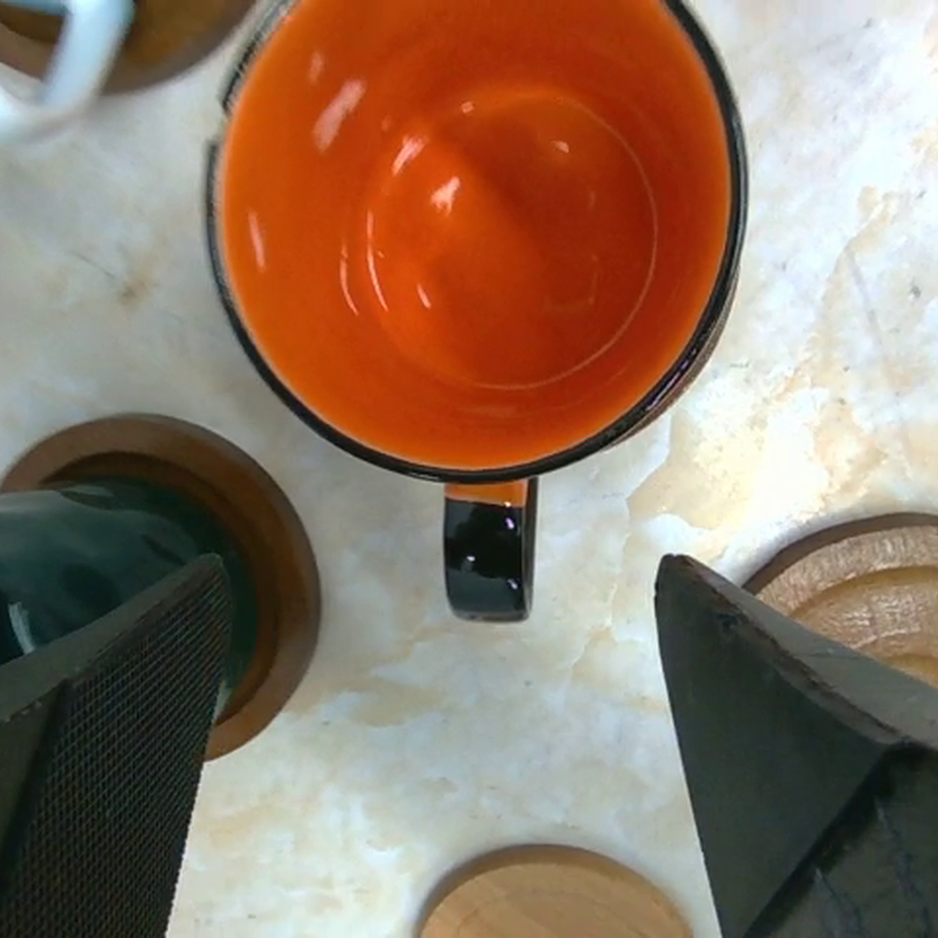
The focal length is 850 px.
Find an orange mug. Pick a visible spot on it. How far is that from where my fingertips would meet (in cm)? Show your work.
Where the fingertips would meet: at (442, 579), depth ≈ 14.9 cm
Orange mug: at (477, 157), depth ≈ 20.5 cm
Forward = object depth − fingertip depth = 20.5 − 14.9 = 5.6 cm
Right of the fingertips ≈ 0.9 cm
Down from the fingertips ≈ -9.5 cm
Distance = √(forward² + right² + down²) = √(5.6² + 0.9² + (-9.5)²) = 11.1 cm
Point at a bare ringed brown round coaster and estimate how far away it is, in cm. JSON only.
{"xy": [913, 587], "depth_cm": 21.5}
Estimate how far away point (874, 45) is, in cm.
20.0
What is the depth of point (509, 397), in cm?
21.0
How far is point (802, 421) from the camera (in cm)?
21.9
